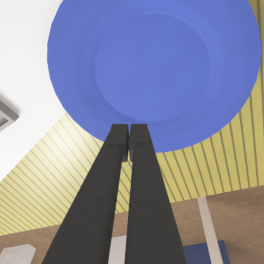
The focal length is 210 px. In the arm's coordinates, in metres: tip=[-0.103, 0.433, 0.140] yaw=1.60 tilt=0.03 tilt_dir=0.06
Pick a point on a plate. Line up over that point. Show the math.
Plate: at (154, 49)
Going straight down, the gripper lands at: (138, 47)
Gap right in the image ≈ 0.018 m
Gap up in the image ≈ -0.002 m
Image right, in the arm's axes = (cos(yaw), sin(yaw)) = (cos(1.60), sin(1.60)) = (-0.029, 1.000)
Image up, in the arm's axes = (-sin(yaw), cos(yaw)) = (-1.000, -0.029)
Move = gap right · image right + gap up · image up = 0.018 · (-0.029, 1.000) + (-0.002) · (-1.000, -0.029) = (0.001, 0.018) m
New position = tip + move = (-0.103, 0.433) + (0.001, 0.018) = (-0.102, 0.451) m
Distance to move = √(0.001² + 0.018²) = 0.018 m
Lined up before moving (within 0.02 m)? 0.018 < 0.02, so yes
